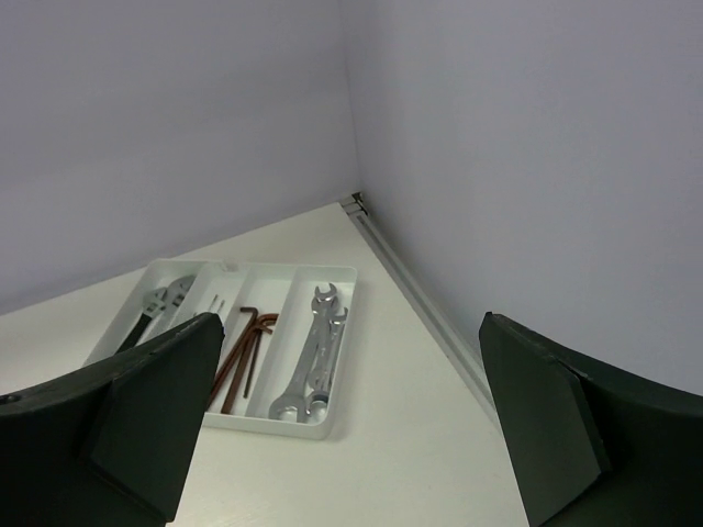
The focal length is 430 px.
**Give the pixel coordinates of the tray.**
(343, 351)

**At which pixel can you see any open-end wrenches, and how far away, in millimetres?**
(313, 362), 589 mm

